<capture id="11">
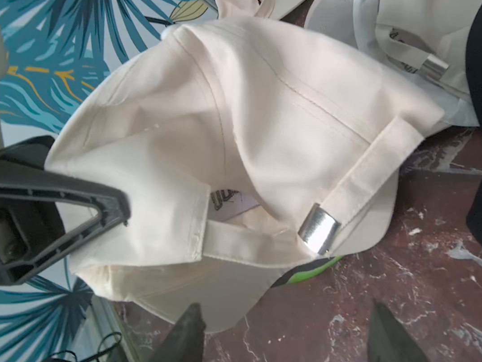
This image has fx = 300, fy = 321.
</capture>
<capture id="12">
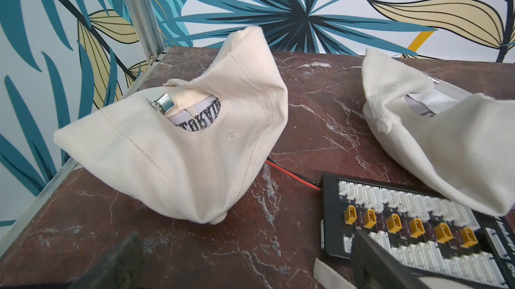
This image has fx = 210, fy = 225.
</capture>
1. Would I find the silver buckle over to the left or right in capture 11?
right
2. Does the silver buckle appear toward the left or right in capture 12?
left
